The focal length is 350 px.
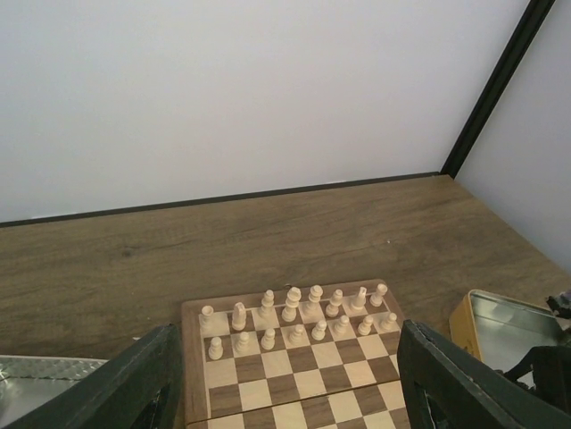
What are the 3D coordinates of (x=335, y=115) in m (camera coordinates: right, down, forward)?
(0.089, -0.192, 0.662)

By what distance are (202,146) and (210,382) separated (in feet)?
1.237

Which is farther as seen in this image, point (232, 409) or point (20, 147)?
point (20, 147)

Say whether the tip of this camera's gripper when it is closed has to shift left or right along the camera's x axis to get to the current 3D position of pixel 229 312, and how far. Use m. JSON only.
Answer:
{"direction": "left", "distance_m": 0.074}

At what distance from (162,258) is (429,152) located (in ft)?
2.166

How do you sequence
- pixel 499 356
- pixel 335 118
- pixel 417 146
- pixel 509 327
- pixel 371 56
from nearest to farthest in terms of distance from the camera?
pixel 499 356, pixel 509 327, pixel 371 56, pixel 335 118, pixel 417 146

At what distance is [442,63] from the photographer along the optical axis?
68.0cm

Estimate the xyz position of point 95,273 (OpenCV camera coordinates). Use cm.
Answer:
(-26.5, 7.6, 47.6)

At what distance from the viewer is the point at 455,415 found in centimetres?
6.4

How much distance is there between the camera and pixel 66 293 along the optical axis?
17.51 inches

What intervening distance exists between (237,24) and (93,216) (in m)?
0.378

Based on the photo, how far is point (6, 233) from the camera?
502 millimetres

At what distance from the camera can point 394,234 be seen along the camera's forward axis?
0.645 meters

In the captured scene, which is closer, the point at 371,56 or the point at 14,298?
the point at 14,298

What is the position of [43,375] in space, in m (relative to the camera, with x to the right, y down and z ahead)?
(-0.253, 0.163, 0.356)

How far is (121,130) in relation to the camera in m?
0.520

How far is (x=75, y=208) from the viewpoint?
0.572 meters

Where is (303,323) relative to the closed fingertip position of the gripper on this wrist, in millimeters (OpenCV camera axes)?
(18, 98, 347)

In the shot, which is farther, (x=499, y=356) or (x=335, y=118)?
(x=335, y=118)

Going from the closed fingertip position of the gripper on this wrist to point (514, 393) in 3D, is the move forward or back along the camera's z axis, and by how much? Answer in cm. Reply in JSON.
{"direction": "back", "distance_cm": 3.8}

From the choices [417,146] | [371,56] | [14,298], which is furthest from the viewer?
[417,146]

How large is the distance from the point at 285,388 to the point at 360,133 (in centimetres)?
51.6

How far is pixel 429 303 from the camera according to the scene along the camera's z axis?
1.743 ft

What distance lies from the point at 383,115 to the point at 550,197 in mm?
376

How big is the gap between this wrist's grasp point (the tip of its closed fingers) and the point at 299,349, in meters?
0.339

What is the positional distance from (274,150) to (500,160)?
0.525m

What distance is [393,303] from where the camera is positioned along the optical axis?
0.487m
